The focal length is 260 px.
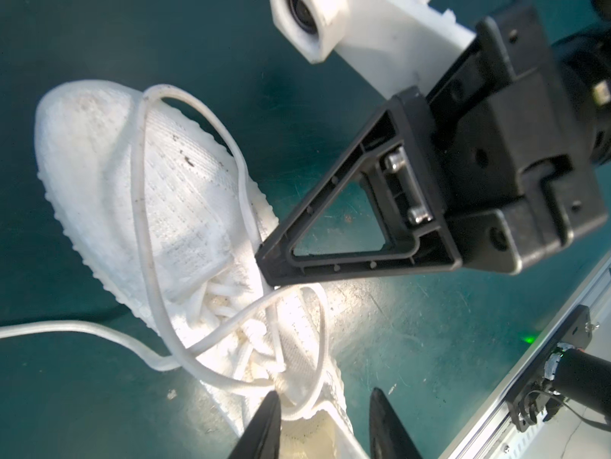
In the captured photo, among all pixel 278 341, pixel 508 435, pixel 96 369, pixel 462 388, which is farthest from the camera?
pixel 508 435

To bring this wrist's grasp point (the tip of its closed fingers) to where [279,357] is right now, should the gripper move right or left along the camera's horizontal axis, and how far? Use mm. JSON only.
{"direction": "left", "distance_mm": 19}

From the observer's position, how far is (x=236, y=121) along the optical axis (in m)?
0.170

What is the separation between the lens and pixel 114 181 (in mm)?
124

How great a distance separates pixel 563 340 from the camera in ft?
1.087

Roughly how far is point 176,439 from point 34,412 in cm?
7.7

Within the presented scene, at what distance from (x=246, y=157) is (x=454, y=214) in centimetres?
13.1

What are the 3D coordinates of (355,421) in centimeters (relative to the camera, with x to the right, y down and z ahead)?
(4.7, 16.5, 22.2)

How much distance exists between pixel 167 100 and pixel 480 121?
157 millimetres

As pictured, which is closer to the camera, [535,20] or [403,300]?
[535,20]

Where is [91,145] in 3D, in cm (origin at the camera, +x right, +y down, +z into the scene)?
(-9.2, -3.3, 12.1)

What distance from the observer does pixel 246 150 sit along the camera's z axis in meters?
0.173

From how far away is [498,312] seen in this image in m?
0.287

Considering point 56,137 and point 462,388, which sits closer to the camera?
point 56,137

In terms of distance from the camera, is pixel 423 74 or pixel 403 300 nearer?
pixel 423 74

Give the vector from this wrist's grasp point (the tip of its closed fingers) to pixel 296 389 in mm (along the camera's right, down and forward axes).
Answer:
(-11, 19, 37)

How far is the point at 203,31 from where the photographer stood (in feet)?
0.526

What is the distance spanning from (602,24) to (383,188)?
3.98 inches

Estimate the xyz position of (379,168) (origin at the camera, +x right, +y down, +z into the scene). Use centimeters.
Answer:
(2.9, -2.2, 10.0)

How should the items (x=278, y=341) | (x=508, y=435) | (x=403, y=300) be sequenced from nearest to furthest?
(x=278, y=341), (x=403, y=300), (x=508, y=435)

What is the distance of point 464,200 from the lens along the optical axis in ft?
0.284

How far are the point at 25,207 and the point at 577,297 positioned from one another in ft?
1.960

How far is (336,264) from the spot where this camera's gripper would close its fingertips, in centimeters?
4.7

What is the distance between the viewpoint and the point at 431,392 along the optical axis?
0.255 metres

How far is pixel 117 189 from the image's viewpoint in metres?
0.124

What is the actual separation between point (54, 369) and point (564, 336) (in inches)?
21.51

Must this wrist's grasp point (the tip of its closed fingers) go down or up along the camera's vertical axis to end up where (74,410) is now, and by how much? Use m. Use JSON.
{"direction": "down", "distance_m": 0.039}
